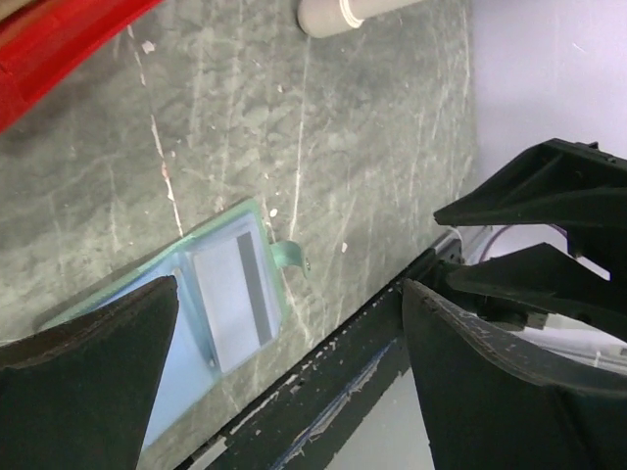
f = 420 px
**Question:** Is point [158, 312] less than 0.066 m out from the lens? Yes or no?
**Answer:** No

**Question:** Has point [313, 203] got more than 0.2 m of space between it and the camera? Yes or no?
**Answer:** Yes

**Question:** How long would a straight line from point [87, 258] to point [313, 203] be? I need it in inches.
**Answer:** Just about 7.7 in.

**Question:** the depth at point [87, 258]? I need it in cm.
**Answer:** I'd estimate 21.8 cm.

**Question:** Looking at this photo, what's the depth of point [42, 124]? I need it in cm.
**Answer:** Maybe 19.6 cm.

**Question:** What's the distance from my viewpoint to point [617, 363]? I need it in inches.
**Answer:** 29.3 in.

